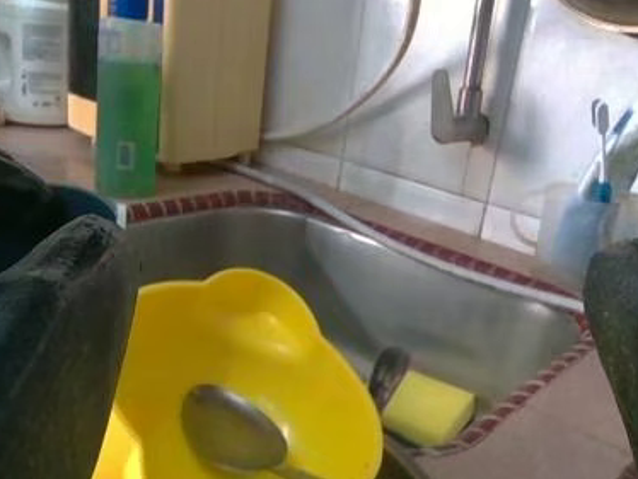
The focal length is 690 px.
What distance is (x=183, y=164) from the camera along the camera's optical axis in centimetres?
82.0

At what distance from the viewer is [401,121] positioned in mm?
750

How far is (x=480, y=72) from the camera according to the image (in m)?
0.654

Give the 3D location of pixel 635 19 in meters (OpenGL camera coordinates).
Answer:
(0.252, 0.175, -0.539)

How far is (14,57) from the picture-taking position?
0.916 metres

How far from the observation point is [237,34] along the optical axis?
783mm

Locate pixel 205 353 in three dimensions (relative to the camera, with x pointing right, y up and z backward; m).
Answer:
(-0.048, -0.049, -0.292)

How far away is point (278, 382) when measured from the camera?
0.950 ft

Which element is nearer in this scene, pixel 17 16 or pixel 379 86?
pixel 379 86

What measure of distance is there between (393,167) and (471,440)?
0.449 metres

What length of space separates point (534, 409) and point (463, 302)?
0.237m

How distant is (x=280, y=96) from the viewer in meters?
0.859

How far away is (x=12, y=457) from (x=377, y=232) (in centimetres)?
63.5

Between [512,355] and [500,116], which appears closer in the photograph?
[512,355]

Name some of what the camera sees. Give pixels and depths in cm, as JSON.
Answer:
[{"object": "spoon", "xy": [246, 440], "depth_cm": 26.6}]

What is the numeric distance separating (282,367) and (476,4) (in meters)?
0.472

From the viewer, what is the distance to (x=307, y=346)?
0.294 meters

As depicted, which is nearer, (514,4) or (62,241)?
(62,241)
